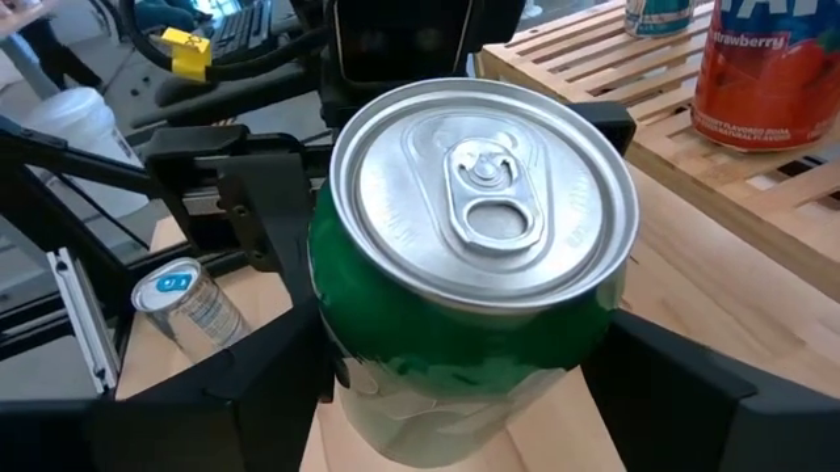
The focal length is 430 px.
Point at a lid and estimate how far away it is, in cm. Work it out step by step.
Position in the image: (482, 184)
Endpoints: (331, 166), (636, 224)
Span in pixels = sqrt((636 - 331)**2 + (224 - 166)**2) = 310 px
True span ~ 5.7 cm
Distance from the camera = focal length * true span / span in pixels = 430 * 5.7 / 310 = 7.9 cm
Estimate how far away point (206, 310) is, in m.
0.317
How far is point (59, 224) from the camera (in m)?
0.418
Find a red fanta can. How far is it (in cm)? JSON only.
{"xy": [765, 109], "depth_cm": 21.3}
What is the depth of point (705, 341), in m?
0.333
